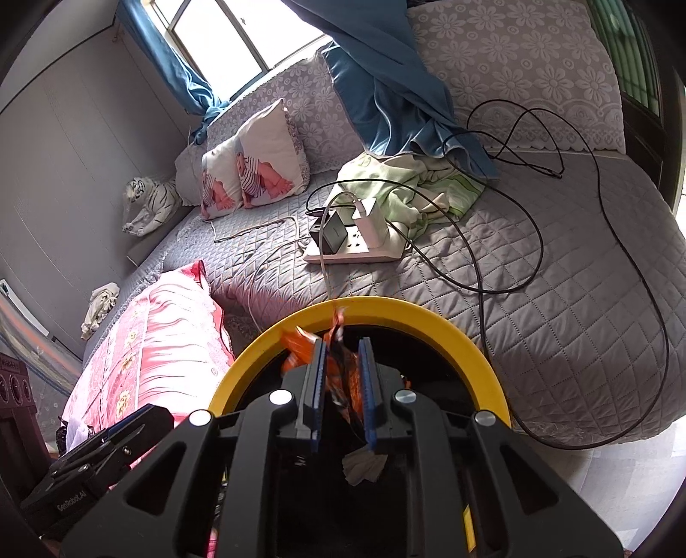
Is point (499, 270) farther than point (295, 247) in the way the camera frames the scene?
No

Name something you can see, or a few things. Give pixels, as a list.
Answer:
- orange snack wrapper [343,378]

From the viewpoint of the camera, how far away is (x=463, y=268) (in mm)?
339

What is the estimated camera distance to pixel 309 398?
0.080 metres

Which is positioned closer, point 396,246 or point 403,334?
point 403,334

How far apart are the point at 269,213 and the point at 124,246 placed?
6.232 feet

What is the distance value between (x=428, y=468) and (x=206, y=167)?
58.86 inches

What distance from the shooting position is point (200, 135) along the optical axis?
1.370 m

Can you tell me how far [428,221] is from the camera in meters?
0.442

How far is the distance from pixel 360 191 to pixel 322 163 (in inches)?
20.69

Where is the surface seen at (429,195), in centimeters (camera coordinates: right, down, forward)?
(15.9, -15.2, 44.7)

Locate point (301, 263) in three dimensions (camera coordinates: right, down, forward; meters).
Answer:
(-0.084, -0.031, 0.528)

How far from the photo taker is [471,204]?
43.1cm

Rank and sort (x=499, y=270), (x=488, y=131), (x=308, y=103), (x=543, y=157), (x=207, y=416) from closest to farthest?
(x=207, y=416) → (x=499, y=270) → (x=543, y=157) → (x=488, y=131) → (x=308, y=103)

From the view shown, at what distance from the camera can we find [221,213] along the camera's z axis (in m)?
1.175

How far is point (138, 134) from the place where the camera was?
5.396ft

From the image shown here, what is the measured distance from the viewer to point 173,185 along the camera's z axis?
190.4cm

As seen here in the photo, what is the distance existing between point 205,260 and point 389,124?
2.366 feet
